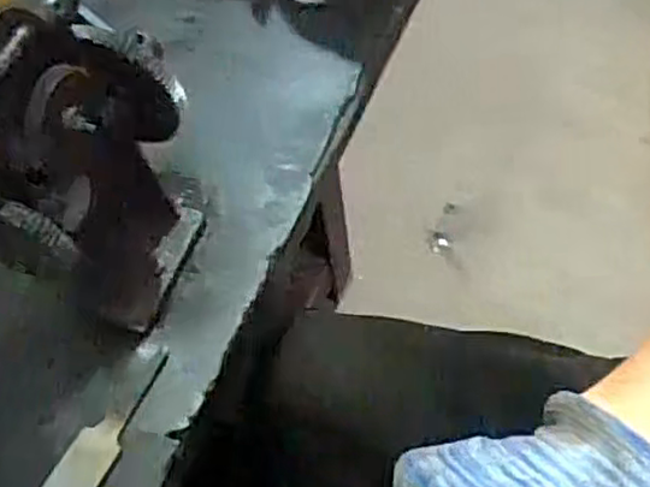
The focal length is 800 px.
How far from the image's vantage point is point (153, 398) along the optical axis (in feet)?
1.39

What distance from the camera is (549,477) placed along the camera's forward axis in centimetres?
26.2

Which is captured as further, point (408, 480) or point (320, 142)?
point (320, 142)

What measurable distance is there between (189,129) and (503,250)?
0.78m

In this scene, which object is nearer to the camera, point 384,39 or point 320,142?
point 320,142

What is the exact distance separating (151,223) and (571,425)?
0.886 feet

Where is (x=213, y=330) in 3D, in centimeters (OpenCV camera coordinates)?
(-6.2, 4.8, 44.8)

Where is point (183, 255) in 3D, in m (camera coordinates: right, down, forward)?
(-0.083, 0.007, 0.470)

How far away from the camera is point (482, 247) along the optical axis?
47.23 inches

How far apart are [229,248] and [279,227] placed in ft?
0.11

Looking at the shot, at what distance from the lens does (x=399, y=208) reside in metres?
1.18

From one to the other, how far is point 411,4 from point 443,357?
27.0 centimetres

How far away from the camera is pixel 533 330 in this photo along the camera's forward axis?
1.26 m

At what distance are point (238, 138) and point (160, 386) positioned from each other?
175mm

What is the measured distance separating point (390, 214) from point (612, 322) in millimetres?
396

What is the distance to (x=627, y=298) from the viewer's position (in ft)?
4.10

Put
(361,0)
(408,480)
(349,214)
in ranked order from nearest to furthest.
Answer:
1. (408,480)
2. (361,0)
3. (349,214)

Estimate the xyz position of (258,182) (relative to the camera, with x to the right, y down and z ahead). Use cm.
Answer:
(-4.3, -3.9, 50.6)

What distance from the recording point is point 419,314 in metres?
1.22

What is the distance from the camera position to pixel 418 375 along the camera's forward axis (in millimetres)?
556

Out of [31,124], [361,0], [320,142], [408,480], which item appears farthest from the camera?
[361,0]

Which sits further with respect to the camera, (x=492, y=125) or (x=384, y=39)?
(x=492, y=125)

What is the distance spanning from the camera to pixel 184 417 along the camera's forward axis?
41.9 centimetres
